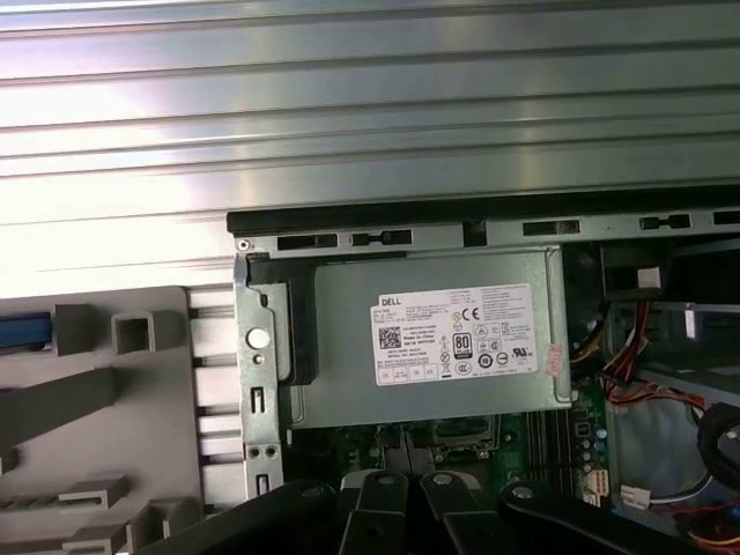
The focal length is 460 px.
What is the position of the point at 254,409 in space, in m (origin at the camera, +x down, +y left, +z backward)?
(0.055, 0.050, -0.198)

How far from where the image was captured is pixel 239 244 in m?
0.205

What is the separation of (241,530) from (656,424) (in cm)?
38.7

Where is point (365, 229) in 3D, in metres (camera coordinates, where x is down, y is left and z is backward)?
(-0.024, 0.002, -0.207)

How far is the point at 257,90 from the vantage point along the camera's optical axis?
375mm

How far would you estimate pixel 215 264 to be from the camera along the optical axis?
0.370m

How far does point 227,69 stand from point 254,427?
0.304m

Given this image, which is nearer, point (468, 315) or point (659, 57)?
point (468, 315)

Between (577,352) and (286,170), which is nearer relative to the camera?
(577,352)

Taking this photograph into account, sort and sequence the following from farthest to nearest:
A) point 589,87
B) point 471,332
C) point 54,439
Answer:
point 589,87, point 54,439, point 471,332

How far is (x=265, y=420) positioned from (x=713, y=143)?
42.3 cm

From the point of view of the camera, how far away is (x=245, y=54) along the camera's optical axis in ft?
1.231

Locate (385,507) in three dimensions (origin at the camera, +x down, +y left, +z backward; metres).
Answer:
(0.049, -0.003, -0.100)

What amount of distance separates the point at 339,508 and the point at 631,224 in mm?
183

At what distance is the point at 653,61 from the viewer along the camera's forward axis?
0.383m

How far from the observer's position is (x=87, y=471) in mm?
358

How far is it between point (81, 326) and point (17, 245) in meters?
0.092

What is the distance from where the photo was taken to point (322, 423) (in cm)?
21.4

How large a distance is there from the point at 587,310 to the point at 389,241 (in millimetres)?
237

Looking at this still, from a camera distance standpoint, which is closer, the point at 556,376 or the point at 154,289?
the point at 556,376

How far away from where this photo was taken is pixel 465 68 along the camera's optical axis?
1.244 ft

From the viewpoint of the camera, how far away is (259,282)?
7.98 inches

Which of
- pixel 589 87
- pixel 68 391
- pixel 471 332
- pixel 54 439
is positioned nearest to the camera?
pixel 471 332
